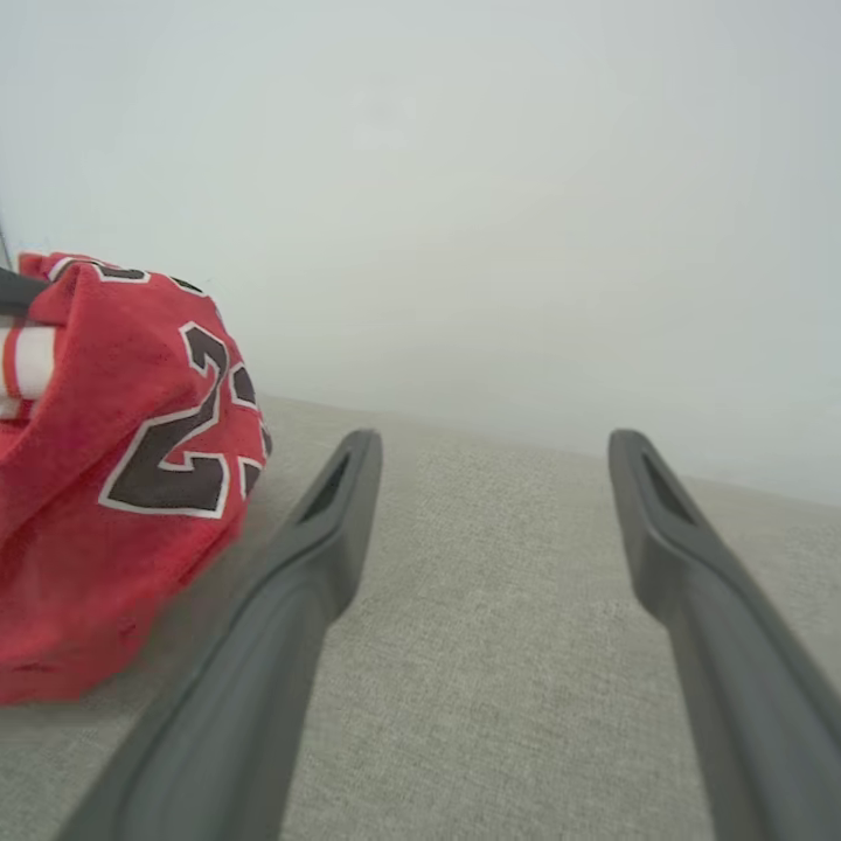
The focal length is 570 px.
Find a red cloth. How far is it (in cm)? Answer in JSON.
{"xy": [77, 529], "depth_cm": 18.1}
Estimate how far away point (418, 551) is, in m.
0.315
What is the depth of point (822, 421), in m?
0.549
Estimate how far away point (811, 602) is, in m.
0.296
